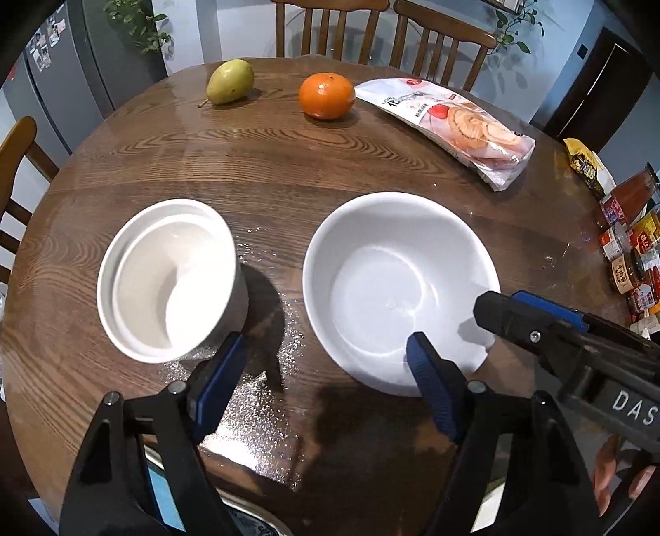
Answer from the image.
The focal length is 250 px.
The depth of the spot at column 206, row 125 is 235 mm.
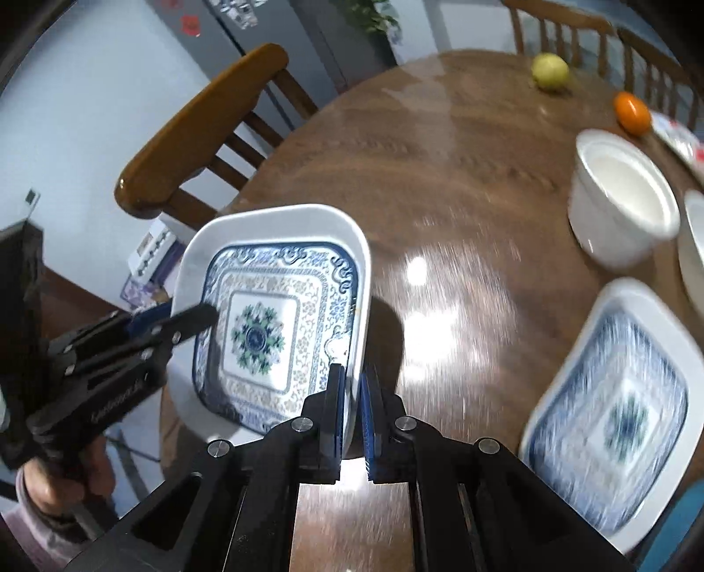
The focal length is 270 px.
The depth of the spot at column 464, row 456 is 67 mm.
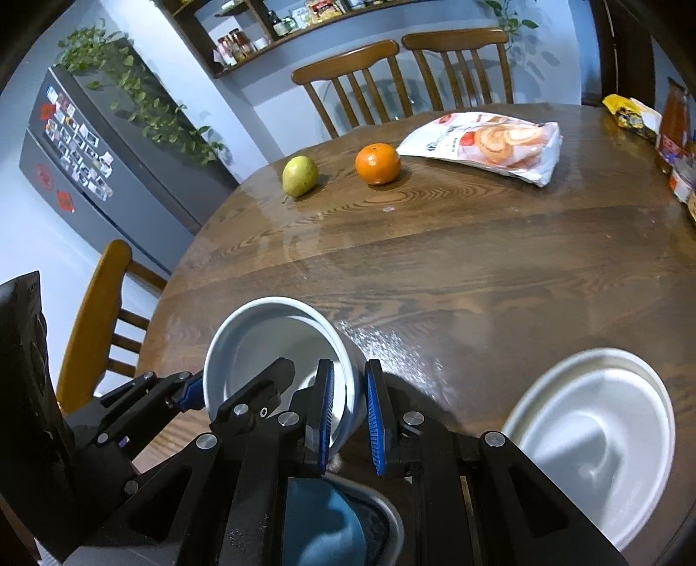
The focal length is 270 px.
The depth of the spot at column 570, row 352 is 153 mm.
